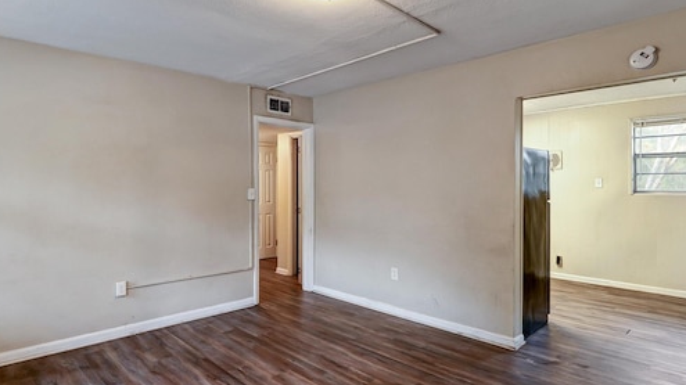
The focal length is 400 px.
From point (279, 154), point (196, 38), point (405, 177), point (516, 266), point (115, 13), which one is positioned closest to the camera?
point (115, 13)

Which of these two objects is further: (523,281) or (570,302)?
(570,302)

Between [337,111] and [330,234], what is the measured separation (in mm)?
1489

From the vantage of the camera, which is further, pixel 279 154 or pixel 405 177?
pixel 279 154

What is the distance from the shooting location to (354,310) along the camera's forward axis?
4.33 metres

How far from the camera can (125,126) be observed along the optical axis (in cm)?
342

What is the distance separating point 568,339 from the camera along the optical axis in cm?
366

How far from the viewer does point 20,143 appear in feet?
9.41

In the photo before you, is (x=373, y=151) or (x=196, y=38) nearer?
(x=196, y=38)

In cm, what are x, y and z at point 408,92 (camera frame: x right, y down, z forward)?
(65, -102, 405)

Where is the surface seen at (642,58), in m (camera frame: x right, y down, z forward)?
(1.96, -0.89, 2.75)

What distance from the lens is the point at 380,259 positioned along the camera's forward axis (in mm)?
4356

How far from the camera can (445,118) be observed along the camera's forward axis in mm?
3781

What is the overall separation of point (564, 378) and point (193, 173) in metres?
3.51

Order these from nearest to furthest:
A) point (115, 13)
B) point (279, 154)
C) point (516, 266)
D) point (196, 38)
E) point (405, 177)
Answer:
point (115, 13), point (196, 38), point (516, 266), point (405, 177), point (279, 154)

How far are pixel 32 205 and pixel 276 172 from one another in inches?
164

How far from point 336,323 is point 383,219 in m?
1.17

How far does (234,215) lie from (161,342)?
1.43m

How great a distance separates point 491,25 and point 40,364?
409 centimetres

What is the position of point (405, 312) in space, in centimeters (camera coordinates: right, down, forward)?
(61, 120, 413)

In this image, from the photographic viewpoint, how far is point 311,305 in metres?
4.47

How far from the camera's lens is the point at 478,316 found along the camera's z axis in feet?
11.8

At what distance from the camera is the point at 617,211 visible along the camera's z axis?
18.0ft
